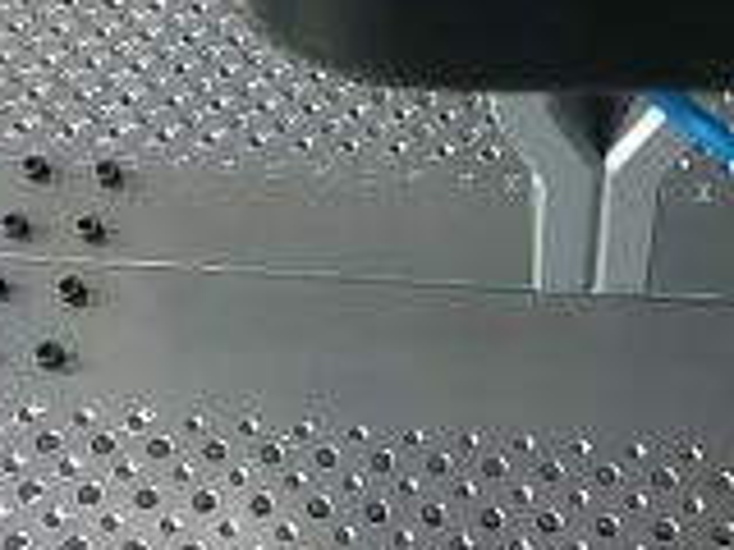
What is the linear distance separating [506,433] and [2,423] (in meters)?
0.182

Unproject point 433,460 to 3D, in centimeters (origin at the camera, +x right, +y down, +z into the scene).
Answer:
(2.4, 6.6, 50.1)

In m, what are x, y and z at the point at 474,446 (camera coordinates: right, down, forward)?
(0.039, 0.062, 0.504)

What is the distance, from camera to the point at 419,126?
600 millimetres

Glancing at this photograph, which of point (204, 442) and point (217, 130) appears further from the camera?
point (217, 130)

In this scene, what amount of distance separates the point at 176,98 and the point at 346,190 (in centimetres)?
9.3

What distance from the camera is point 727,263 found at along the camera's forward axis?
0.548m

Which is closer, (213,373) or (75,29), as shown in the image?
(213,373)

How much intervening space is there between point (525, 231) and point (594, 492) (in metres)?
0.119

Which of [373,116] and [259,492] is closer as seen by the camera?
[259,492]

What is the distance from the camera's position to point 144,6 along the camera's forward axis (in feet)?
2.146

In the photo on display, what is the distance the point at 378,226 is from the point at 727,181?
0.148 meters

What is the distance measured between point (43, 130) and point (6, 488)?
173mm

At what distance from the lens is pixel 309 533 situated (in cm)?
48.6

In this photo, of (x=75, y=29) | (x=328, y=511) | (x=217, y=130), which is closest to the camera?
(x=328, y=511)

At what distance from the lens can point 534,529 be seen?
0.482 metres

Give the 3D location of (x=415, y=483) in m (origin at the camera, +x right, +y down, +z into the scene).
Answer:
(0.017, 0.074, 0.496)

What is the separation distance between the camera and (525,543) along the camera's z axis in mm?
480

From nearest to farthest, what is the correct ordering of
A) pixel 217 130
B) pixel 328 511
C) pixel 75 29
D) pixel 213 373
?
pixel 328 511 → pixel 213 373 → pixel 217 130 → pixel 75 29

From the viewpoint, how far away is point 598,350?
20.70 inches

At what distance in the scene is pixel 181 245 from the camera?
1.858ft

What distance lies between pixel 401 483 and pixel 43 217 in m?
0.191

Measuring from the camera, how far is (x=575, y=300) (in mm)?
540
